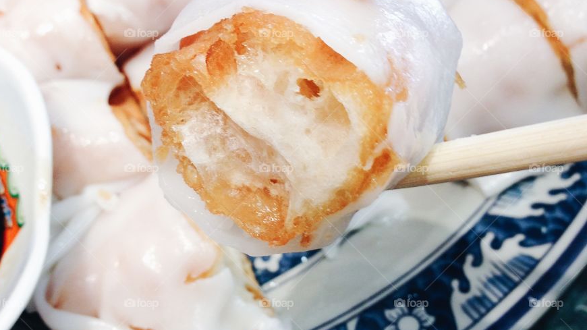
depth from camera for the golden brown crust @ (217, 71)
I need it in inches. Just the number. 5.4
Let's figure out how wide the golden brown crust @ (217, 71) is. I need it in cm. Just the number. 3.5
